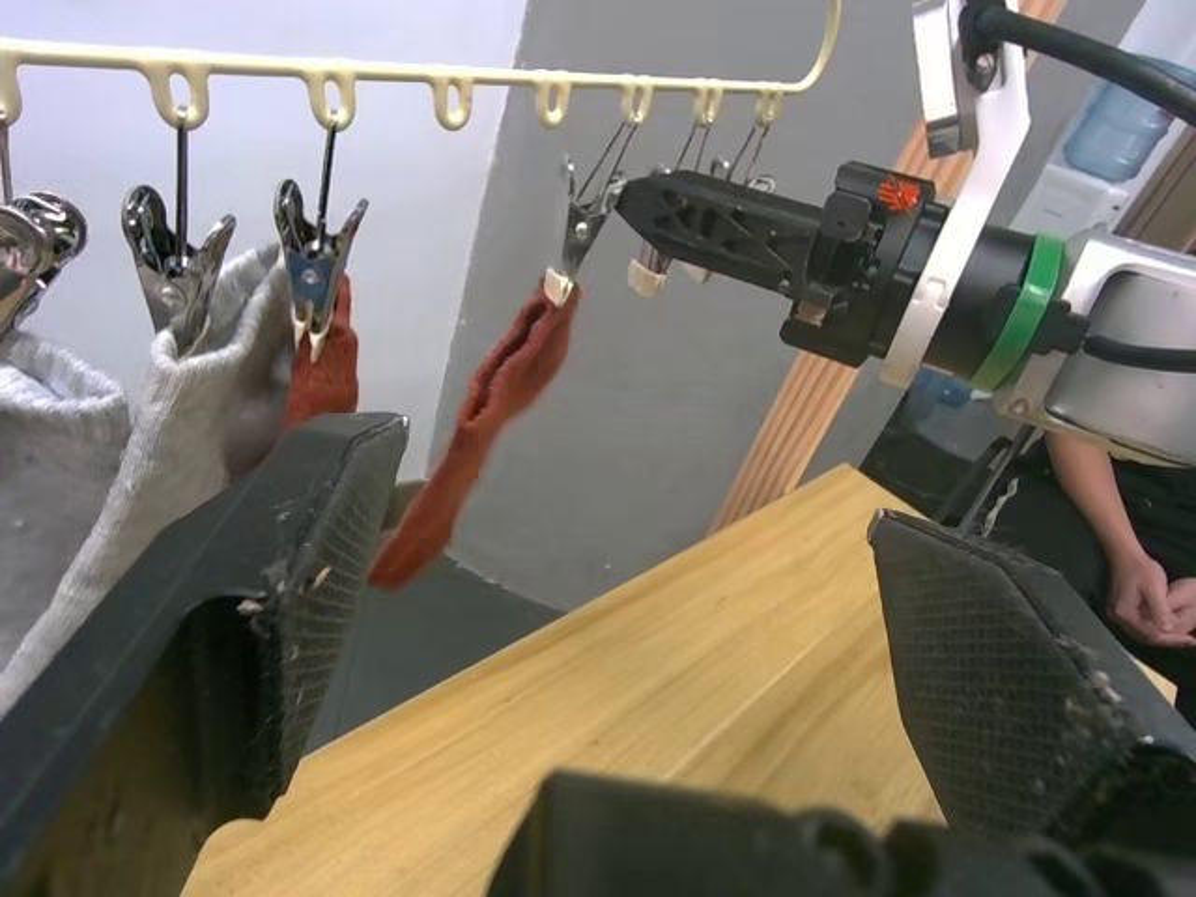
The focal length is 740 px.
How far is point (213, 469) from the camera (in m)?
0.178
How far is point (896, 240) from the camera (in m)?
0.203
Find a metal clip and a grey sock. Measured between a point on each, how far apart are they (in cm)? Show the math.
Metal clip: pixel (318, 253), depth: about 18.1 cm
Grey sock: pixel (206, 412), depth: about 17.1 cm
Difference across the image: about 4.6 cm
Depth difference = 18.1 - 17.1 = 1.0 cm
Total distance = sqrt(difference across the image^2 + depth difference^2) = sqrt(4.6^2 + 1.0^2) = 4.7 cm
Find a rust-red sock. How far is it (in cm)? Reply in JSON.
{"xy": [520, 365], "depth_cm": 24.0}
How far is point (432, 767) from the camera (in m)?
0.319
